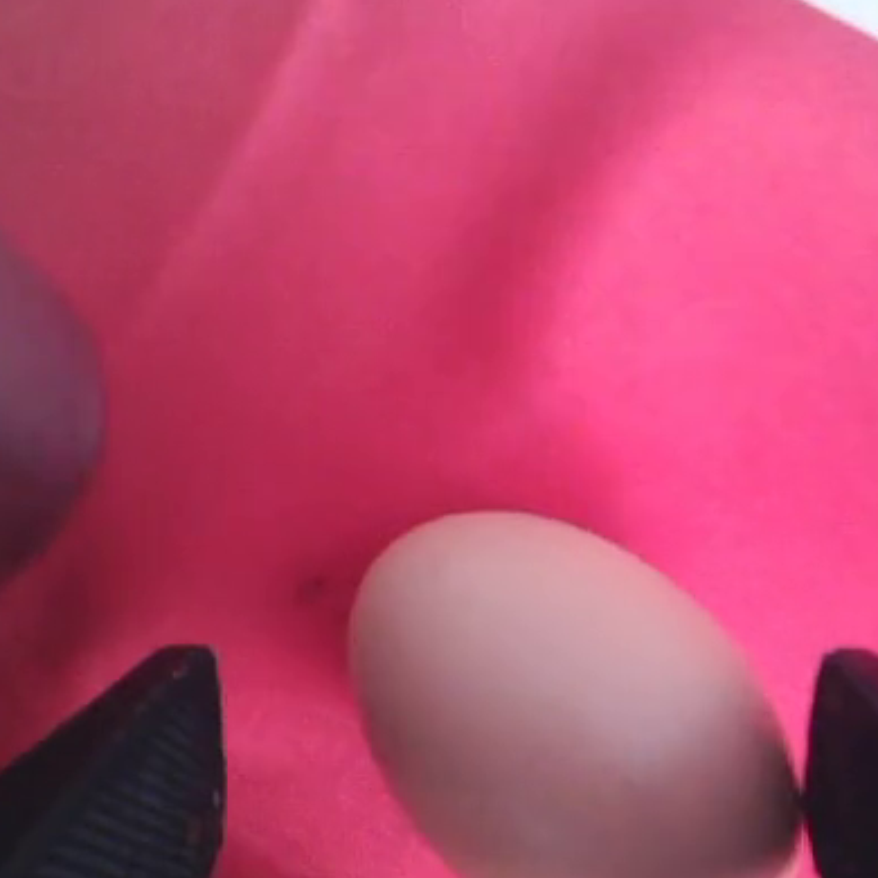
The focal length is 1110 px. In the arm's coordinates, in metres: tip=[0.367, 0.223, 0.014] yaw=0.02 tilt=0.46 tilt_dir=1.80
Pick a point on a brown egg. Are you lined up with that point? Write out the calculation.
Brown egg: pixel (572, 732)
Where the gripper would land: (525, 732)
Offset right in the image ≈ 0.006 m
Offset up in the image ≈ 0.001 m
Image right, in the arm's axes = (cos(yaw), sin(yaw)) = (cos(0.02), sin(0.02)) = (1.000, 0.020)
Image up, in the arm's axes = (-sin(yaw), cos(yaw)) = (-0.020, 1.000)
Move = offset right × image right + offset up × image up = 0.006 × (1.000, 0.020) + 0.001 × (-0.020, 1.000) = (0.006, 0.001) m
New position = tip + move = (0.367, 0.223) + (0.006, 0.001) = (0.373, 0.224) m
Length of the move = √(0.006² + 0.001²) = 0.006 m
Lined up (within 0.02 m)? 0.006 < 0.02, so yes
